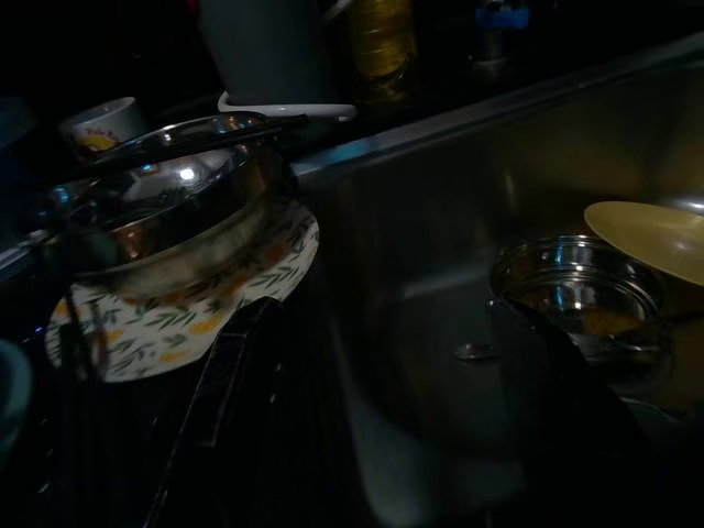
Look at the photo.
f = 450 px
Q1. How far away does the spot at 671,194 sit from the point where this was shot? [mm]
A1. 536 mm or so.

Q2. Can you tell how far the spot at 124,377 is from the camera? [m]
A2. Around 0.231 m.

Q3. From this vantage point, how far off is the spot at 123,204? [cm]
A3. It's roughly 30.4 cm from the lens.

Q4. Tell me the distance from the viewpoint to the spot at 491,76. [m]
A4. Maybe 0.490 m.

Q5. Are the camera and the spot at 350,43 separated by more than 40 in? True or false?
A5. false

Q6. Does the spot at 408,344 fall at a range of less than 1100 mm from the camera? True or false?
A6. true

